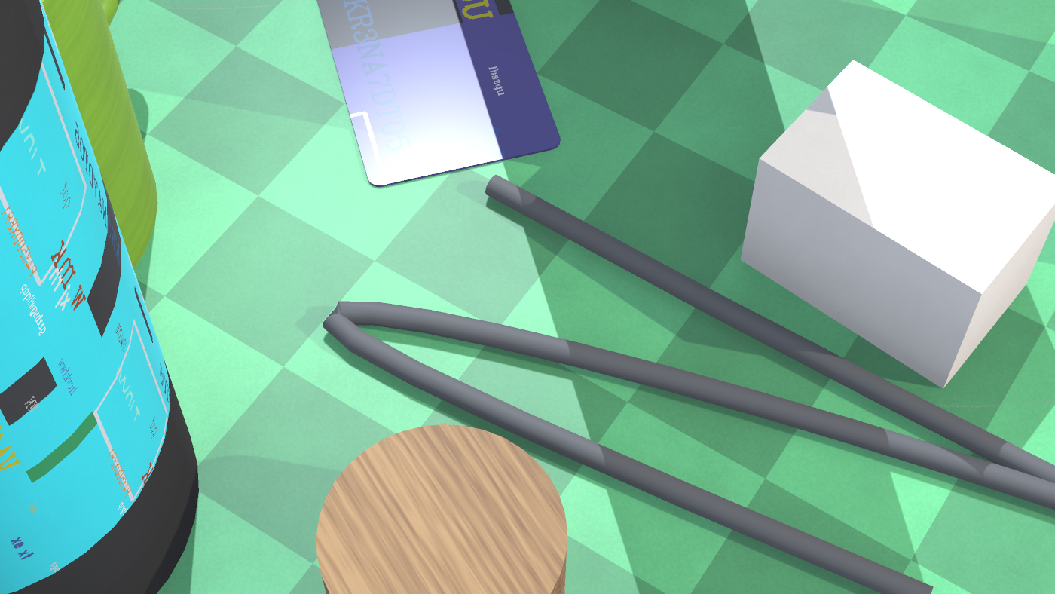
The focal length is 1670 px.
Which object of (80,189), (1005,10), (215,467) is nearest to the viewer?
(80,189)

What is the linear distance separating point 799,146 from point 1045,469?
96 millimetres

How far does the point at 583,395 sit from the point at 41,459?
14.6 centimetres

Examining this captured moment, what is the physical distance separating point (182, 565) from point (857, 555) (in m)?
0.156

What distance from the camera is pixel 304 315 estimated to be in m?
0.428

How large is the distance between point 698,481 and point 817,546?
1.30 inches

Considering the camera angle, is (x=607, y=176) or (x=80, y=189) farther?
(x=607, y=176)

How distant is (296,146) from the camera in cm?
45.9

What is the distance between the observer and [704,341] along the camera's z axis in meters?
0.424

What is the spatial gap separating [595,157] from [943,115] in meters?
0.096

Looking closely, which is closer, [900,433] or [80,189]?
[80,189]

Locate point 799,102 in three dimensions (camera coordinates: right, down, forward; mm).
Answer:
(76, -54, 468)

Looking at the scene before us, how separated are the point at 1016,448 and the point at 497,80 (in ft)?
0.570

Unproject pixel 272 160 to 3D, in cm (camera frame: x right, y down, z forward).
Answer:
(-7.0, -3.7, 45.6)

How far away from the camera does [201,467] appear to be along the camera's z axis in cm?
40.4

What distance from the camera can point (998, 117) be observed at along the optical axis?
46.5 cm

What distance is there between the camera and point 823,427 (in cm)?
40.5

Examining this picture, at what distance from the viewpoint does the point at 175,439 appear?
374 millimetres

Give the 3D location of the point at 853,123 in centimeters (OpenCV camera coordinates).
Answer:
(8.0, -4.2, 40.9)

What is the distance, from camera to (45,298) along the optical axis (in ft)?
0.949

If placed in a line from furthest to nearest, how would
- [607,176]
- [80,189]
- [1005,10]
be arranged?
1. [1005,10]
2. [607,176]
3. [80,189]

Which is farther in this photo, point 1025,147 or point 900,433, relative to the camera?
point 1025,147

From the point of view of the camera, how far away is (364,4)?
1.598ft
